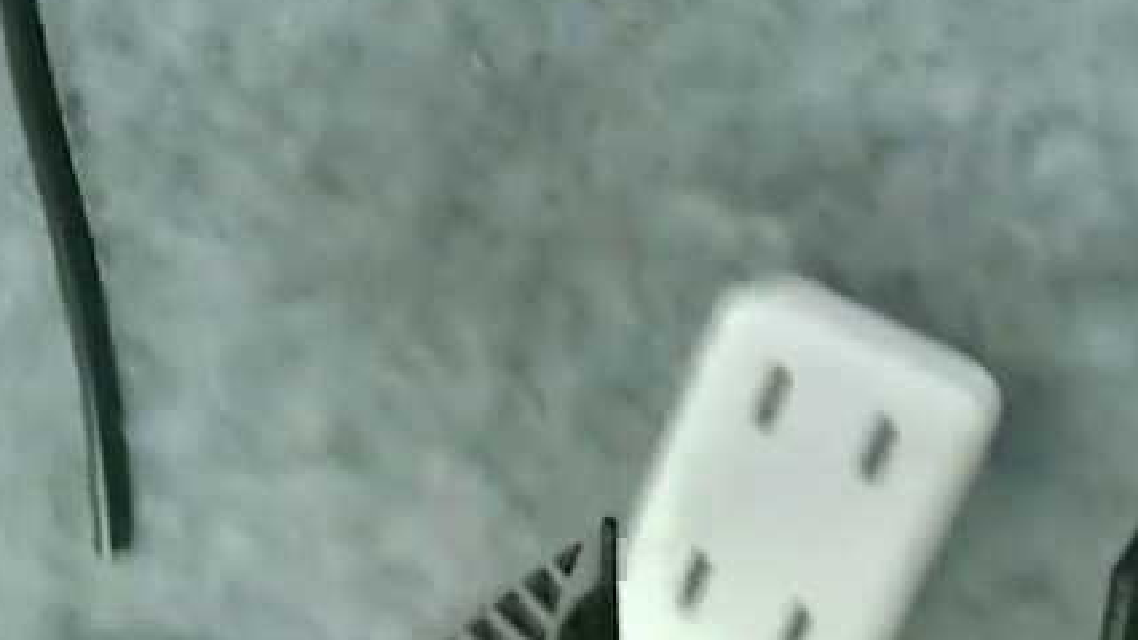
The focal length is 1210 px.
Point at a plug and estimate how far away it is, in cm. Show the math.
Position in the image: (823, 448)
Endpoints: (649, 483), (908, 606)
Size in the image = sqrt((908 - 649)^2 + (606 - 483)^2) = 287 px
Real size ≈ 3.2 cm
Depth = focal length * real size / size in the image = 1210 * 3.2 / 287 = 13.5 cm
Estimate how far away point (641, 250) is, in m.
0.149
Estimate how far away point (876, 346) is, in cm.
13.0
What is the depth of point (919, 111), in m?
0.140
